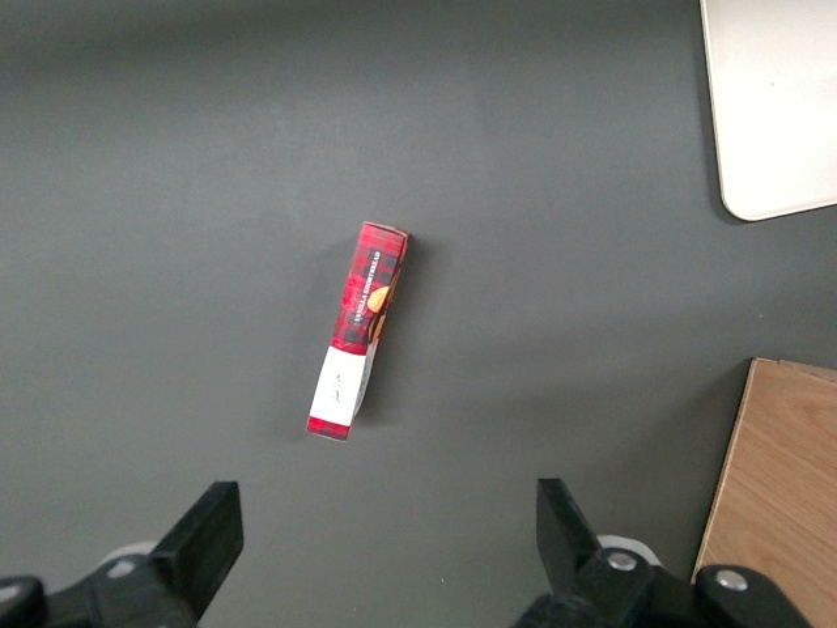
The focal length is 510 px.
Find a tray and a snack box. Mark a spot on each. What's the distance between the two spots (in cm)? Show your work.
Tray: at (780, 105), depth ≈ 51.7 cm
Snack box: at (360, 348), depth ≈ 48.2 cm
Gap across the image ≈ 49.2 cm
Depth gap = 51.7 − 48.2 = 3.5 cm
Distance = √(gap across the image² + depth gap²) = √(49.2² + 3.5²) = 49.3 cm
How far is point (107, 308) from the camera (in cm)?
56.1
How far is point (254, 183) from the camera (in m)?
0.536
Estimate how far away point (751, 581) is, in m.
0.092
